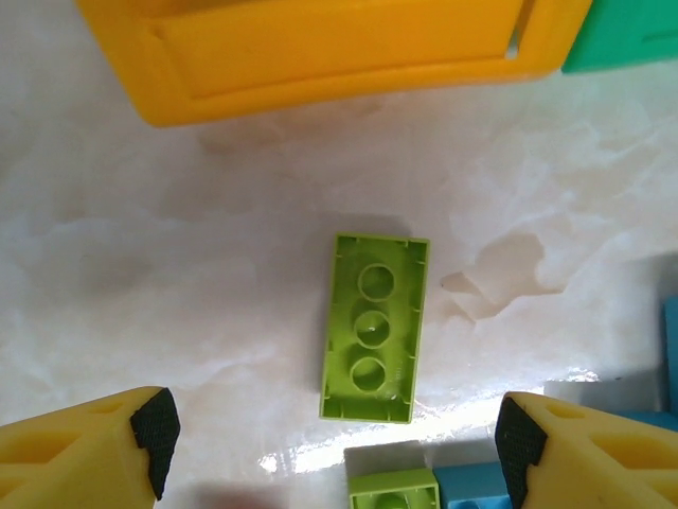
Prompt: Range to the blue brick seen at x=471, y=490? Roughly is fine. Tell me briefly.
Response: Estimated at 14 cm.

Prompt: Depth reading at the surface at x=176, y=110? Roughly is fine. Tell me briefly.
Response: Looks like 11 cm.

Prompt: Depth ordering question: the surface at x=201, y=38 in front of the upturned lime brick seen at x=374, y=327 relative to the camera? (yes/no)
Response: yes

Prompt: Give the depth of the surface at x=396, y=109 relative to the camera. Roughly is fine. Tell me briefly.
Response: Depth: 15 cm.

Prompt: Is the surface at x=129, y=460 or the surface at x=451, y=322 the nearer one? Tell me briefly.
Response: The surface at x=129, y=460, it seems.

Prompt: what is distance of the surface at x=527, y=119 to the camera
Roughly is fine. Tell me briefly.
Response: Roughly 15 cm.

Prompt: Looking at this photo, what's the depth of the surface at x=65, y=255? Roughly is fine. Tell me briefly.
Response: Close to 15 cm.

